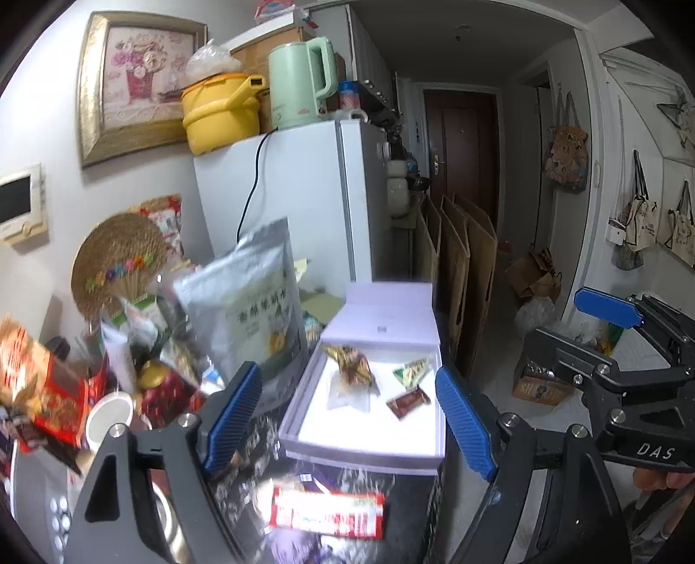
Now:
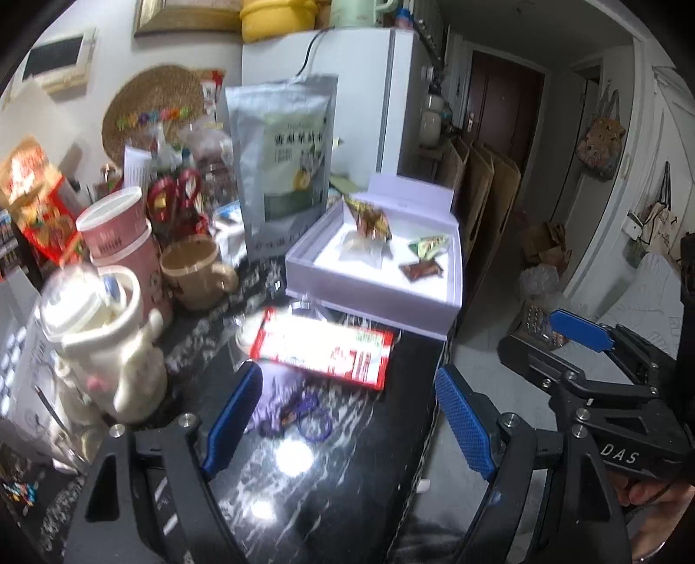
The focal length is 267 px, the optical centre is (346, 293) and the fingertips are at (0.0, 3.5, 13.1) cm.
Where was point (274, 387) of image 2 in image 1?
[294, 548]
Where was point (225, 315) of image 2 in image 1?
[238, 480]
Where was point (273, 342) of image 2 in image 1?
[285, 514]
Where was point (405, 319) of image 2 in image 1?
[397, 465]
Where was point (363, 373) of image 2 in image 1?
[363, 529]
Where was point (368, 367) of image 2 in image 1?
[366, 524]
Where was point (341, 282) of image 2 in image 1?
[333, 451]
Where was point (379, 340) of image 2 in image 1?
[373, 501]
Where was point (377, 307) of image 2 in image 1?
[371, 461]
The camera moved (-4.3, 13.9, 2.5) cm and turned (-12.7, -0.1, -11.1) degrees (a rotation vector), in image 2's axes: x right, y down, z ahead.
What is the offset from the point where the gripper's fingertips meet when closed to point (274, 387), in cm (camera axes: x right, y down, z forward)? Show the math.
In image 1: (294, 548)
Lens distortion: too large to triangulate
Estimated depth ≈ 22.4 cm
Right of the camera ≈ -6.5 cm
Down from the camera ≈ 8.4 cm
From the fingertips = (right, down, depth) - fingertips = (-6.5, 8.4, 22.4) - (0.0, 3.5, 13.1) = (-6.5, 4.9, 9.3) cm
Would the fingertips close on that exact spot? no
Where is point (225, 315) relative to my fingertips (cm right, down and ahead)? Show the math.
In image 1: (238, 480)
Lens distortion: too large to triangulate
Estimated depth ≈ 32.4 cm
Right of the camera ≈ -15.8 cm
Down from the camera ≈ 2.8 cm
From the fingertips = (right, down, depth) - fingertips = (-15.8, 2.8, 32.4) - (0.0, 3.5, 13.1) = (-15.8, -0.7, 19.3) cm
Would the fingertips close on that exact spot? no
